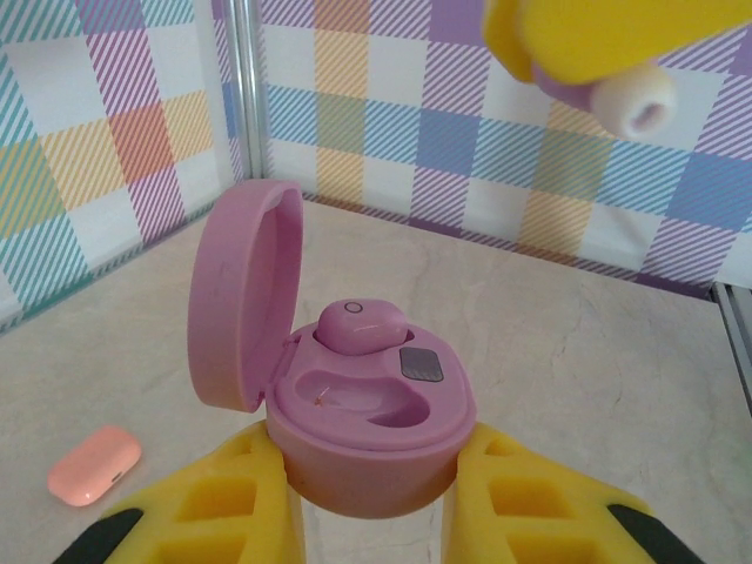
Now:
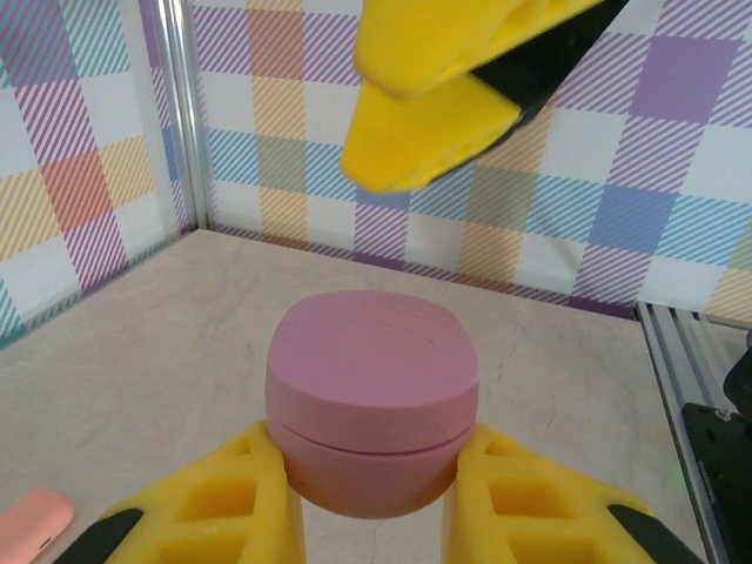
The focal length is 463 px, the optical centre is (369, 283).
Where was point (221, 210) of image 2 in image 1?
[277, 170]
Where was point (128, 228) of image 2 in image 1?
[187, 184]
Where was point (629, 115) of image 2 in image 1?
[729, 74]
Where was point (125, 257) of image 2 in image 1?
[183, 213]
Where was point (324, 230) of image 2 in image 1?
[380, 194]
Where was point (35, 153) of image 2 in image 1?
[104, 103]
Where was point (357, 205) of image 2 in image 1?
[416, 168]
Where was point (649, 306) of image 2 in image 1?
[728, 287]
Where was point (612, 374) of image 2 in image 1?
[686, 355]
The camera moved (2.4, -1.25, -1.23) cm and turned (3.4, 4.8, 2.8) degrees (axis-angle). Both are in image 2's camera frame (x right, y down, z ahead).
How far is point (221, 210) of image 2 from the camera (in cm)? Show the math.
Same point in image 1: (277, 170)
Lens distortion: small
With the camera's turn undone = (277, 170) rotated by (-3.4, -4.8, -2.8) degrees = (232, 202)
Parallax in x = 232 − 221 = 11 px
Pixels from centre = 232 − 369 = -137 px
Depth = (focal length × move right − pixels from centre × move ahead) / parallax = (463 × 2.4 − (-137) × (-1.23)) / 11 = (1111.2 − 168.51) / 11 = 942.69 / 11 = 85.7 cm
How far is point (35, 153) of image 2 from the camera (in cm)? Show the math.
Same point in image 1: (104, 103)
Lens distortion: small
With the camera's turn undone = (104, 103) rotated by (-3.4, -4.8, -2.8) degrees = (48, 140)
Parallax in x = 48 − 35 = 13 px
Pixels from centre = 48 − 369 = -321 px
Depth = (focal length × move right − pixels from centre × move ahead) / parallax = (463 × 2.4 − (-321) × (-1.23)) / 13 = (1111.2 − 394.83) / 13 = 716.37 / 13 = 55.1 cm
